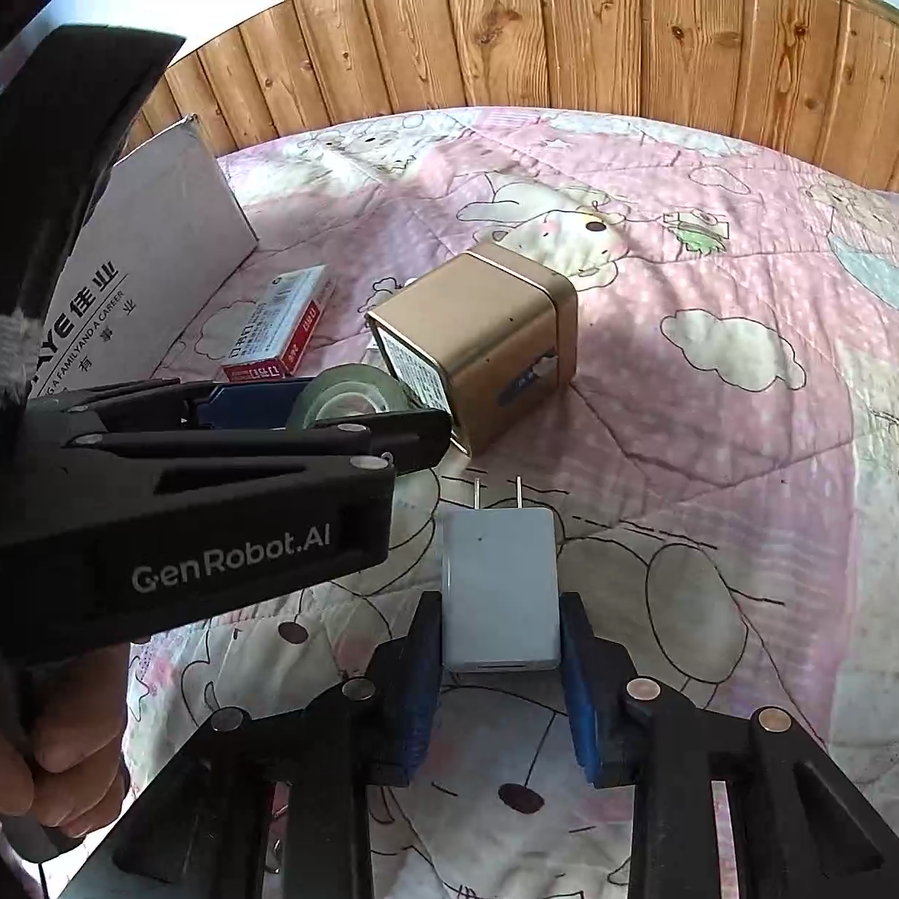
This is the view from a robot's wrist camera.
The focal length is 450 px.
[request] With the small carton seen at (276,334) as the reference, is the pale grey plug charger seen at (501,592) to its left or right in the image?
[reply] Right
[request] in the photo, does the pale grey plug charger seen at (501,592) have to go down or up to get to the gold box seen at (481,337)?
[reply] Up
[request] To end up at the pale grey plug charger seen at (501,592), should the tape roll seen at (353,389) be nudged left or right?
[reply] Right
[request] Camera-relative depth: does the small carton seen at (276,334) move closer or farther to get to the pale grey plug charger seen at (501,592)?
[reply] Closer
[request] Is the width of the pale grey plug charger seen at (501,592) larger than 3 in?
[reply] No
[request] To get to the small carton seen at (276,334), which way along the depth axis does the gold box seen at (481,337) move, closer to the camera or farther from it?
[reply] Farther
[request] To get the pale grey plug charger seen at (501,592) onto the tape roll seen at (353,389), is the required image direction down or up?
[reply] Up
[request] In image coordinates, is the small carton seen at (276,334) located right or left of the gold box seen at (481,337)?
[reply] Left
